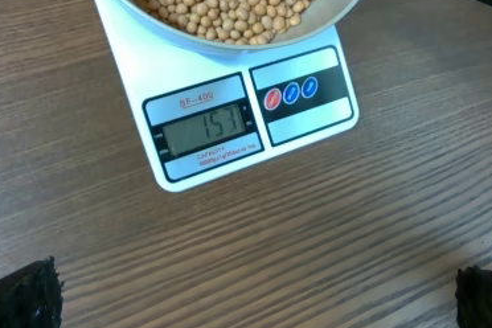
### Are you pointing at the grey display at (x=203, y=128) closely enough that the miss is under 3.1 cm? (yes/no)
No

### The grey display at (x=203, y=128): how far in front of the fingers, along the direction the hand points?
Moving straight along its axis, the tool tip reaches the level of the grey display at (x=203, y=128) after 7.3 in.

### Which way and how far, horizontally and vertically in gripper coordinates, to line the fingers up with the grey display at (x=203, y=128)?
To line the gripper up with the grey display at (x=203, y=128) in its own frame, it should move 1.7 in to the left and 1.9 in down.

